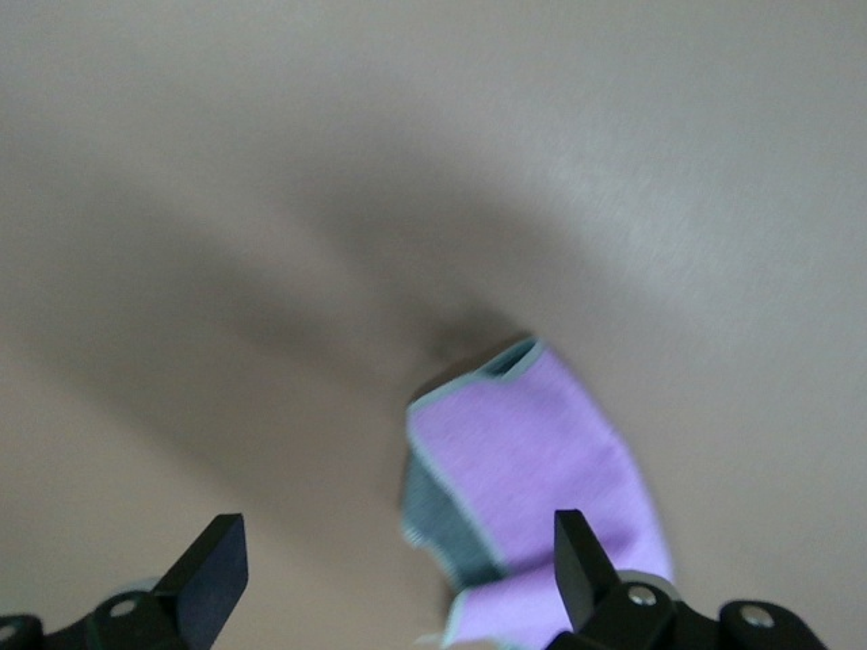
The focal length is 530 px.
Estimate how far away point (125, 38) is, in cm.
27.5
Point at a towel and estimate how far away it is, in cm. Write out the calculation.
Pixel: (512, 446)
Edge pixels: (447, 382), (556, 588)
Apparent size = √((556 - 447)² + (588 - 382)²) = 233 px
Actual size ≈ 12.4 cm
Distance = focal length × actual size / apparent size = 530 × 12.4 / 233 = 28.2 cm
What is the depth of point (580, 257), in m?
0.259
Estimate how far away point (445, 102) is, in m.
0.255
